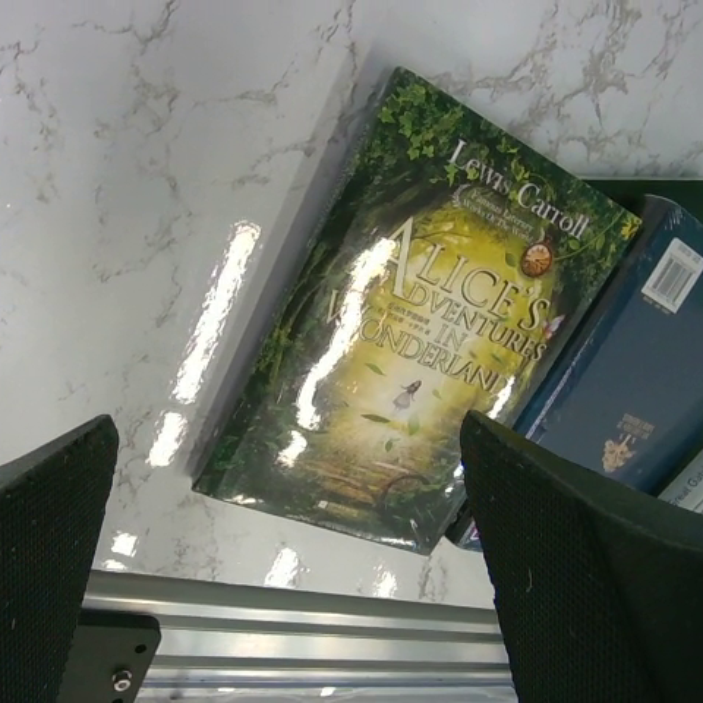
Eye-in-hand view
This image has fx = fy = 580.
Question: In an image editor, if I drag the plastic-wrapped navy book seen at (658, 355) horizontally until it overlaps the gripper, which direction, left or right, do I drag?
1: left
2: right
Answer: 1

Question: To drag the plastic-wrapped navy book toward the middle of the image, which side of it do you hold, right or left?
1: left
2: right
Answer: 1

